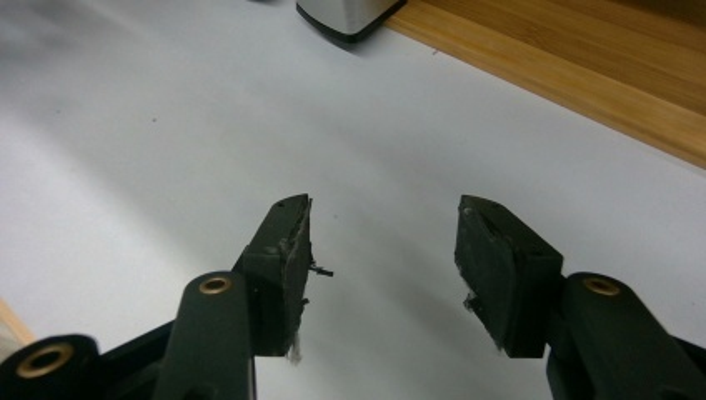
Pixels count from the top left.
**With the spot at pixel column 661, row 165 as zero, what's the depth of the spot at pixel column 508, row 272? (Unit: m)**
-0.099

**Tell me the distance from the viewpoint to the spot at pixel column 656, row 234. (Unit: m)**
0.162

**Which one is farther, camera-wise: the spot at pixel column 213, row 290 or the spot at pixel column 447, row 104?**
spot at pixel column 447, row 104

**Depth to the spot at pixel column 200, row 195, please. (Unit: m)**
0.190

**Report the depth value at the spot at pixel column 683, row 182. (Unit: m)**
0.169

